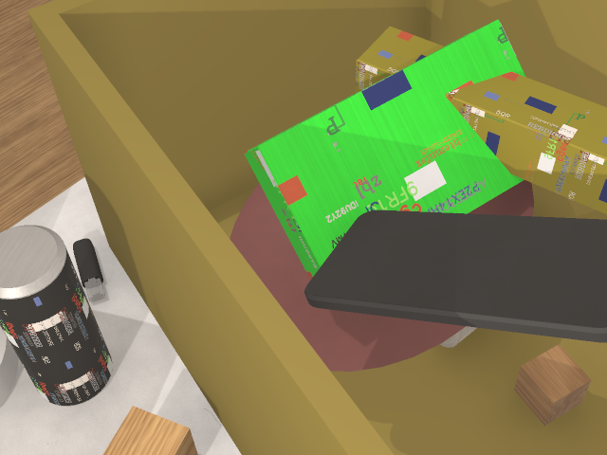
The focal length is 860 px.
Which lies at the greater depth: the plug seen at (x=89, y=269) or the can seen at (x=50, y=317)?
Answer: Looks like the plug.
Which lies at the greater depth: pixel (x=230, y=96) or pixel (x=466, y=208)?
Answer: Looks like pixel (x=230, y=96).
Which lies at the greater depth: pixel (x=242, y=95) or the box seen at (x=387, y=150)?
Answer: Looks like pixel (x=242, y=95).
